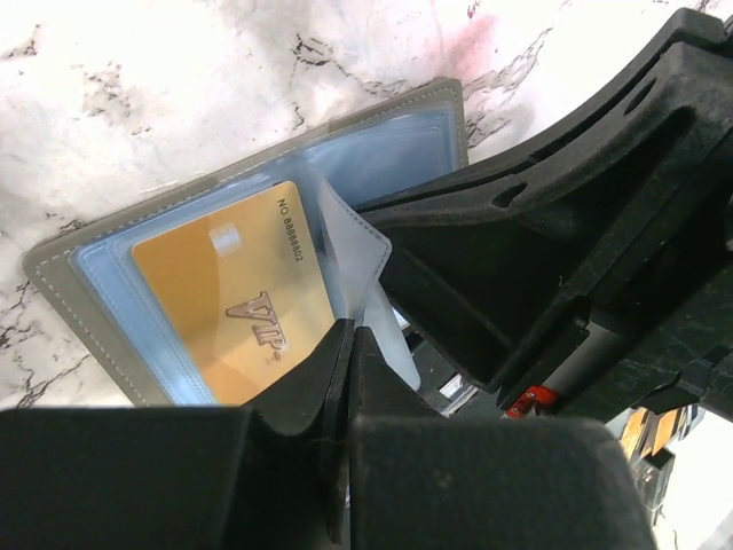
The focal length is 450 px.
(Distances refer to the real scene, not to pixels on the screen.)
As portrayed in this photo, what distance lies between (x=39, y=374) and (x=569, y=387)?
0.522 ft

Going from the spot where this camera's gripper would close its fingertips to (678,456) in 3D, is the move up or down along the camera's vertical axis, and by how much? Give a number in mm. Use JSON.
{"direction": "down", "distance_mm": 232}

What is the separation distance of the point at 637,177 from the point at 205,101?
0.381 feet

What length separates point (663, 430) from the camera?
0.548 m

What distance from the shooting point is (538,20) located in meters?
0.187

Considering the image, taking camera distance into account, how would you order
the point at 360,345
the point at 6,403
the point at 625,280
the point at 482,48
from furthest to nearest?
the point at 482,48 > the point at 6,403 > the point at 360,345 > the point at 625,280

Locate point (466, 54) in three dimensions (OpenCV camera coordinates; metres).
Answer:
(0.038, -0.089, 0.176)

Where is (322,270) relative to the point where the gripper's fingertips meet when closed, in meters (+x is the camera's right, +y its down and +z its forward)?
(-0.012, -0.022, 0.028)

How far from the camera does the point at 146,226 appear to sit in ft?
0.450

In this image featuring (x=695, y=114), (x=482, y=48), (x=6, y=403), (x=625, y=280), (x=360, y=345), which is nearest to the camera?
(x=695, y=114)

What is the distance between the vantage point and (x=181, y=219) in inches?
5.58

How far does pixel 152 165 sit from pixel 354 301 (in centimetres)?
7.4

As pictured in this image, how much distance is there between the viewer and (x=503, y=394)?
0.136 m

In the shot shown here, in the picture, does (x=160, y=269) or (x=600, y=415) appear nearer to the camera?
(x=600, y=415)

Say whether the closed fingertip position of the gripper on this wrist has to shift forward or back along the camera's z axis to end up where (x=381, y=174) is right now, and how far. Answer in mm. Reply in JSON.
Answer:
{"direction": "forward", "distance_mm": 29}

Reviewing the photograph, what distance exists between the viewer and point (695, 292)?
0.274ft

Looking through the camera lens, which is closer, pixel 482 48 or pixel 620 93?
pixel 620 93

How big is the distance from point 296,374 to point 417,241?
0.207 ft

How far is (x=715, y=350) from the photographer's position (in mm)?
97

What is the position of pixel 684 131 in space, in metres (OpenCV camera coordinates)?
(0.055, -0.026, 0.078)

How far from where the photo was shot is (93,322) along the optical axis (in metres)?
0.141

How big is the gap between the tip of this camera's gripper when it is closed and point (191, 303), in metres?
0.055

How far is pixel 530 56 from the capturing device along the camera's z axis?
0.194m

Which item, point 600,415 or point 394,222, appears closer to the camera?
point 600,415

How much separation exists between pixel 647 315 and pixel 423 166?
0.112m

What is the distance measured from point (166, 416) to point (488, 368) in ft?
0.407

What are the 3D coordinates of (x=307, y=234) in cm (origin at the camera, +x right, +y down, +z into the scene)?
(-2.3, -1.7, 16.6)
